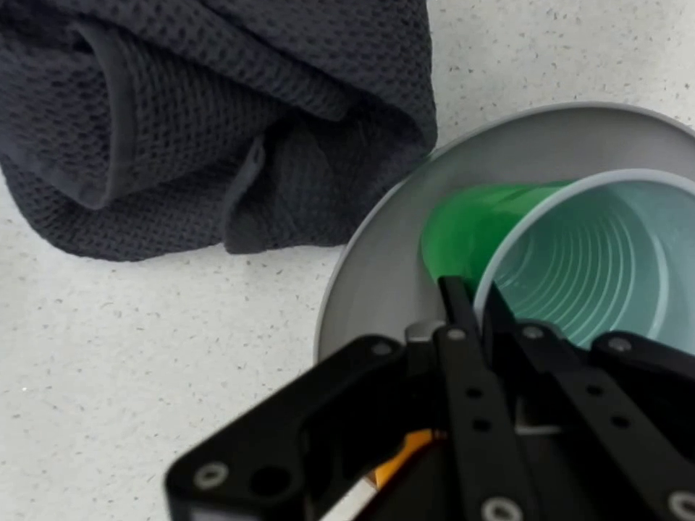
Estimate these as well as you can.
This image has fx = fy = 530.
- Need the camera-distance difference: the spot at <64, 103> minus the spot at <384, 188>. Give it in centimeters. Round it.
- Roughly -7 centimeters.
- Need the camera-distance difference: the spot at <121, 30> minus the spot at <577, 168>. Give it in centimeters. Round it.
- Roughly -11 centimeters.
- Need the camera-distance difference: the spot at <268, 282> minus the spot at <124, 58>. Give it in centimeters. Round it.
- Roughly 11 centimeters.
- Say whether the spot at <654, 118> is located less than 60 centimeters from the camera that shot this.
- Yes
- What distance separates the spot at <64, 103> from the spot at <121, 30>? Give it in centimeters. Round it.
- It comes to 3 centimeters.
